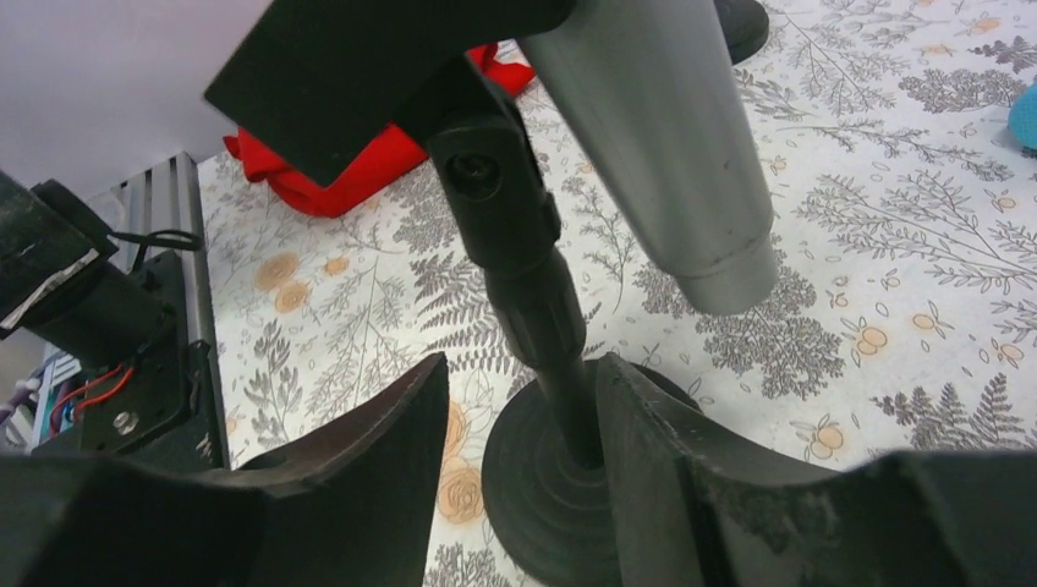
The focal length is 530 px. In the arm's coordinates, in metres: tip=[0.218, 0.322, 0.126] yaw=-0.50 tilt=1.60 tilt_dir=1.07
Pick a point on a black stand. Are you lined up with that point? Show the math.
Black stand: pixel (546, 488)
Going straight down, the gripper lands at: (520, 364)
Offset right in the image ≈ -0.018 m (measured parallel to the ground, though from here the point appears right of the landing spot)
Offset up in the image ≈ 0.006 m (measured parallel to the ground, though from here the point appears below the landing spot)
Image right, in the arm's axes = (cos(yaw), sin(yaw)) = (cos(-0.50), sin(-0.50)) = (0.878, -0.479)
Image up, in the arm's axes = (-sin(yaw), cos(yaw)) = (0.479, 0.878)
Move = offset right × image right + offset up × image up = -0.018 × (0.878, -0.479) + 0.006 × (0.479, 0.878) = (-0.013, 0.014) m
Goal = tip + move = (0.218, 0.322) + (-0.013, 0.014) = (0.205, 0.336) m
Distance to move = √((-0.013)² + 0.014²) = 0.019 m
Lined up (within 0.02 m)? 0.019 < 0.02, so yes
